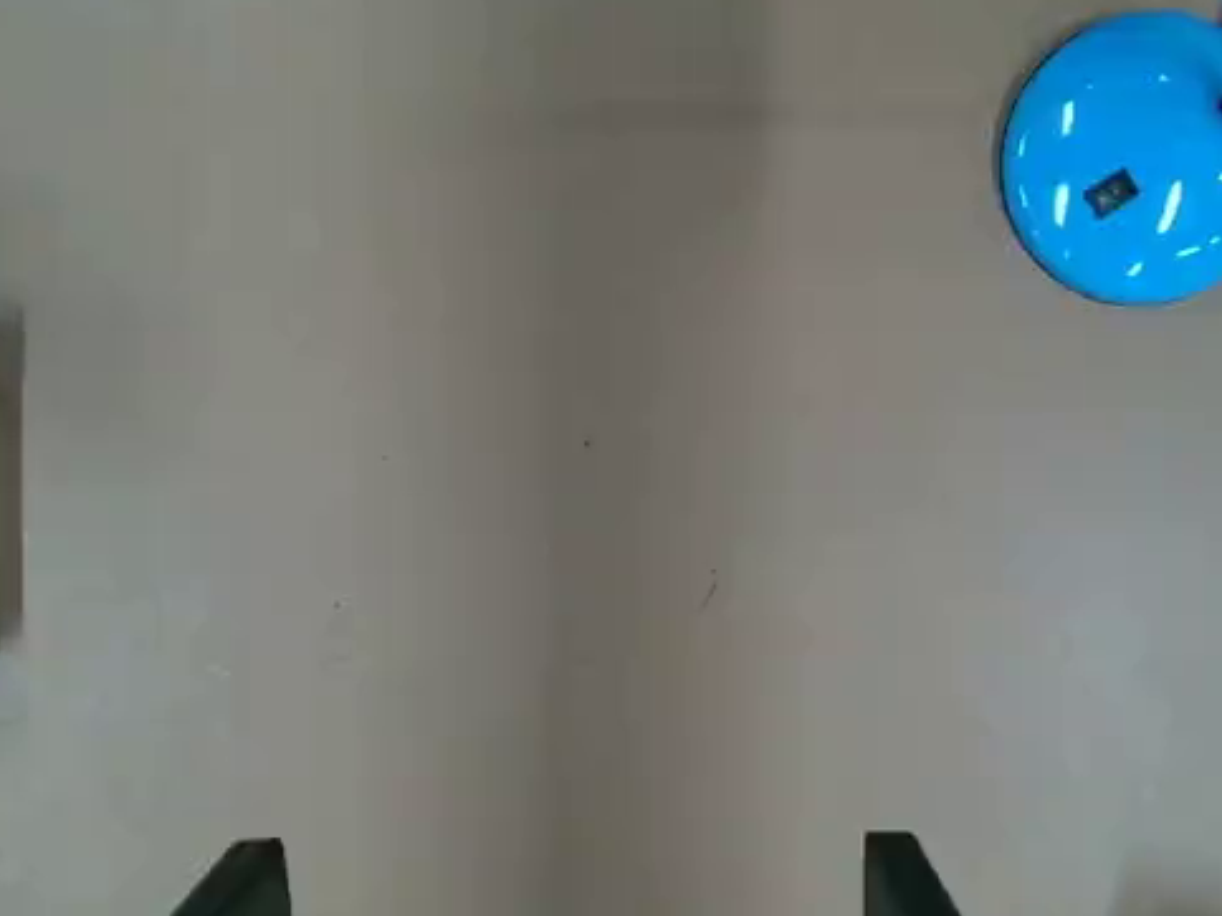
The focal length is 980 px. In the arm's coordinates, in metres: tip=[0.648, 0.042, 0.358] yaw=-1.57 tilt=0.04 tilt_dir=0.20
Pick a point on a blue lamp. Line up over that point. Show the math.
Blue lamp: pixel (1142, 191)
Where the gripper would land: (630, 551)
Gap right in the picture ≈ 0.246 m
Gap up in the picture ≈ 0.174 m
Picture right, in the arm's axes = (cos(yaw), sin(yaw)) = (cos(-1.57), sin(-1.57)) = (0.001, -1.000)
Picture up, in the arm's axes = (-sin(yaw), cos(yaw)) = (1.000, 0.001)
Move = gap right × picture right + gap up × picture up = 0.246 × (0.001, -1.000) + 0.174 × (1.000, 0.001) = (0.174, -0.246) m
New position = tip + move = (0.648, 0.042) + (0.174, -0.246) = (0.822, -0.204) m
Length of the move = √(0.174² + (-0.246)²) = 0.301 m
Already lined up (within 0.02 m)? 0.301 ≥ 0.02, so no
